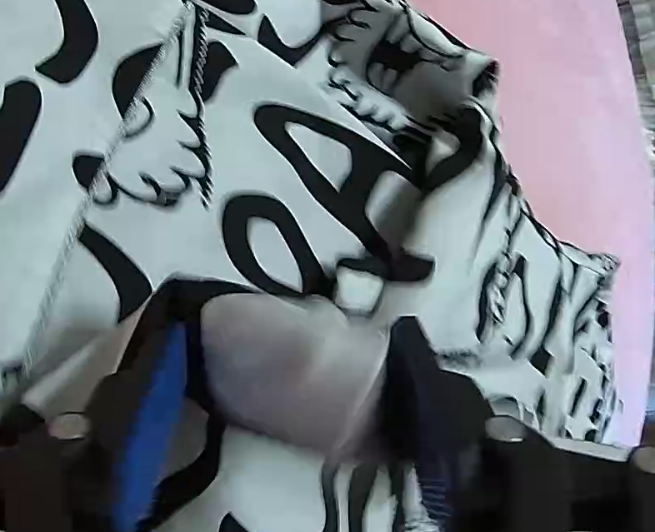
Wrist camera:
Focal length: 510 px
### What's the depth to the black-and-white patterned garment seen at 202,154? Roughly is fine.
Looks like 0.19 metres.

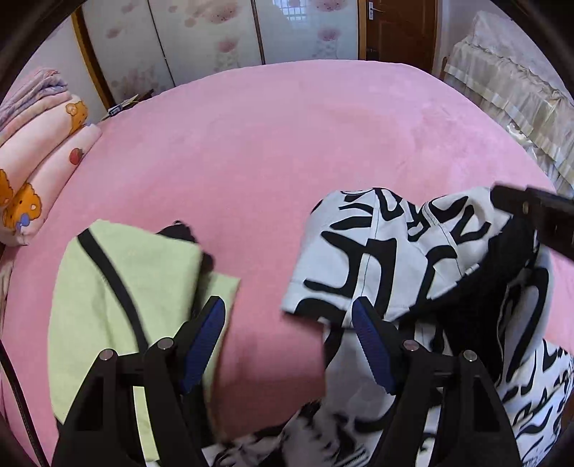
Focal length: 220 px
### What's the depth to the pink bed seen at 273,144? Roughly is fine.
Looks like 0.34 metres.

